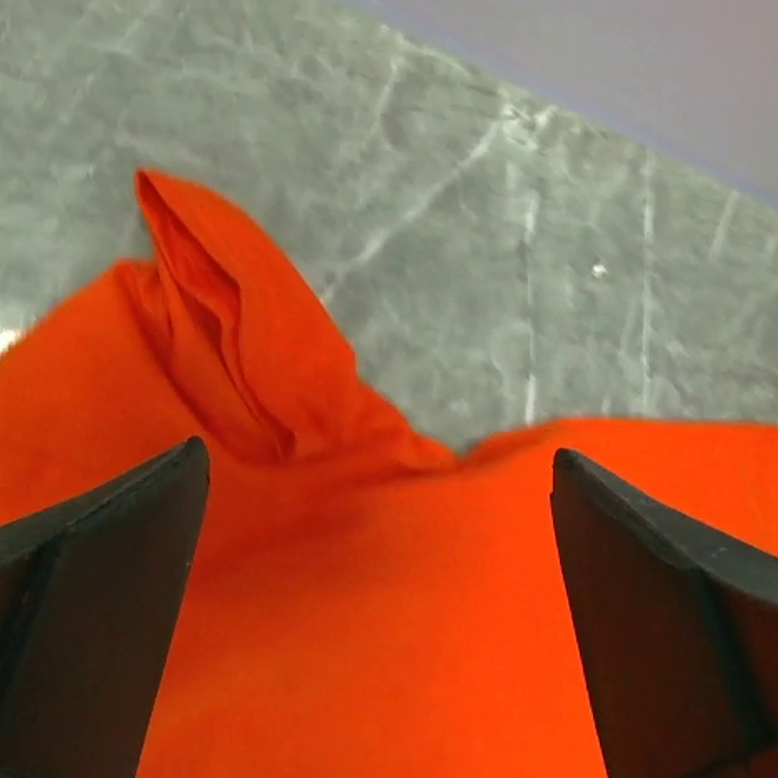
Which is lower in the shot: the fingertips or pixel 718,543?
pixel 718,543

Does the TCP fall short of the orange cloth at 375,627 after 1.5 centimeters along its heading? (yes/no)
yes

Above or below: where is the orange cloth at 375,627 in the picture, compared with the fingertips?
below

